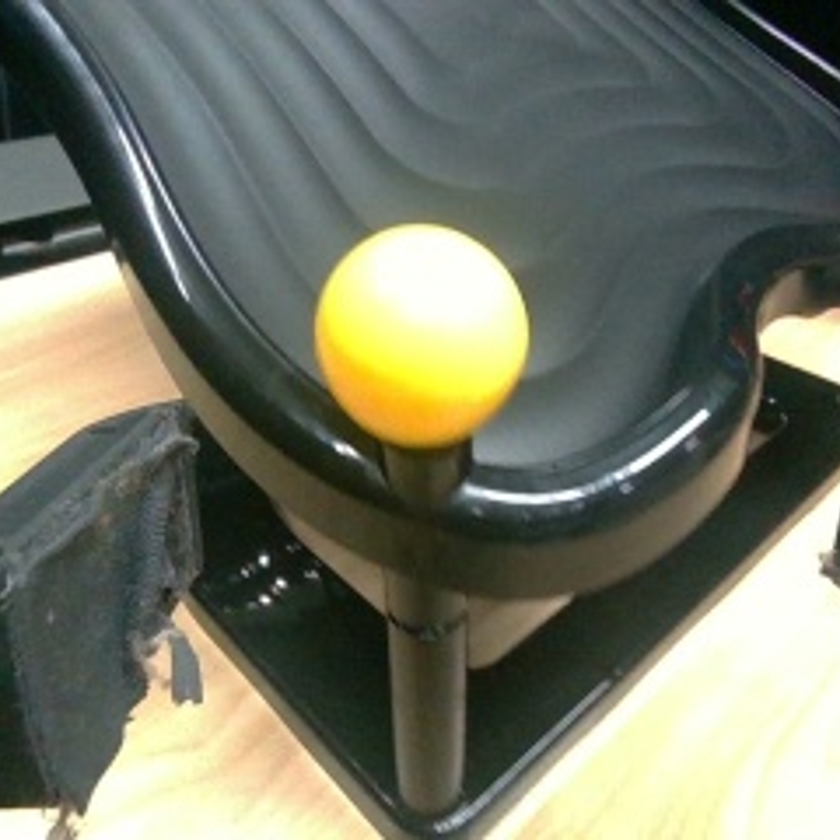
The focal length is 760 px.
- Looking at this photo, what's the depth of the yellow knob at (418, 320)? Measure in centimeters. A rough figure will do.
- Approximately 10cm.
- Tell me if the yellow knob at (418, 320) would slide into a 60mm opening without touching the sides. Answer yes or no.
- Yes.
